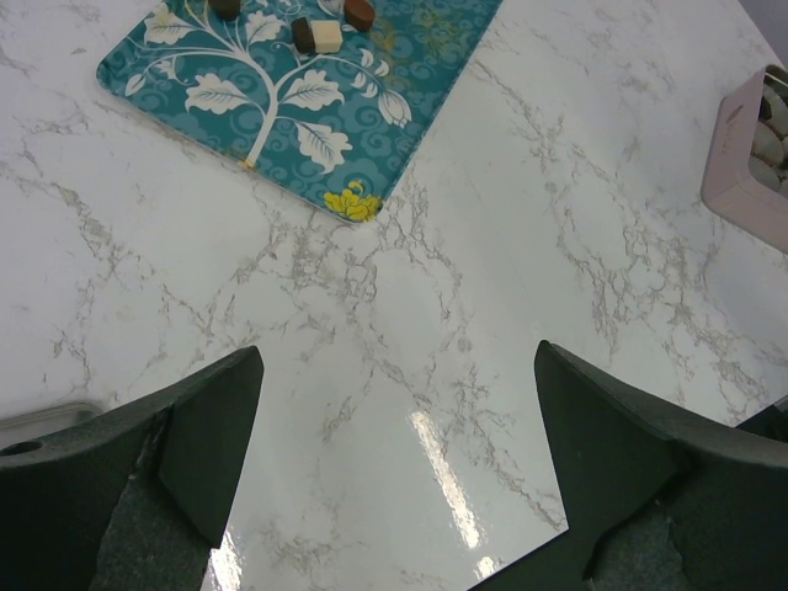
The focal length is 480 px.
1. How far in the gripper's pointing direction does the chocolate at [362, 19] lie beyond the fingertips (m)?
0.428 m
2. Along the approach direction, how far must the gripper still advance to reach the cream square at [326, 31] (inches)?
15.8 in
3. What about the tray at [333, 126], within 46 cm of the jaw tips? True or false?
True
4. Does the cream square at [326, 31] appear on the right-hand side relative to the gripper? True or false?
False
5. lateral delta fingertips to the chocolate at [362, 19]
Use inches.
1.4 in left
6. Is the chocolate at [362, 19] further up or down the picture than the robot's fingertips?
Up
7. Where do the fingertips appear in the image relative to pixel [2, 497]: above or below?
Above
